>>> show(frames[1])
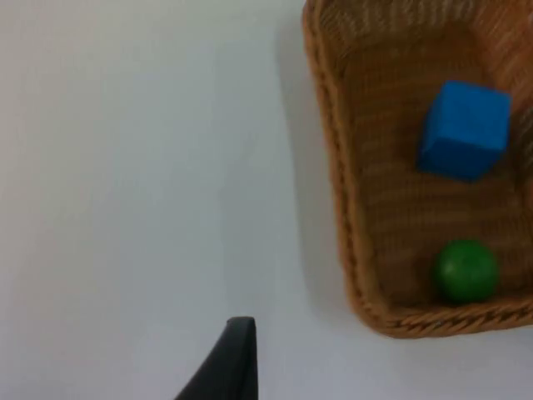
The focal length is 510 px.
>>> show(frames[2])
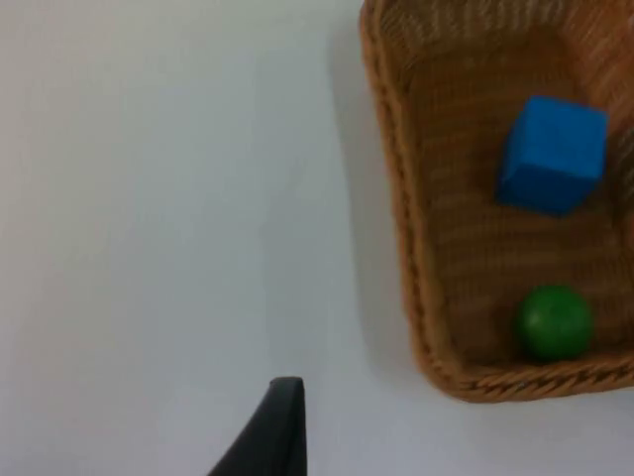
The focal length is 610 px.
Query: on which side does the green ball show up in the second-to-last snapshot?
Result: right
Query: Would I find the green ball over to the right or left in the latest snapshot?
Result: right
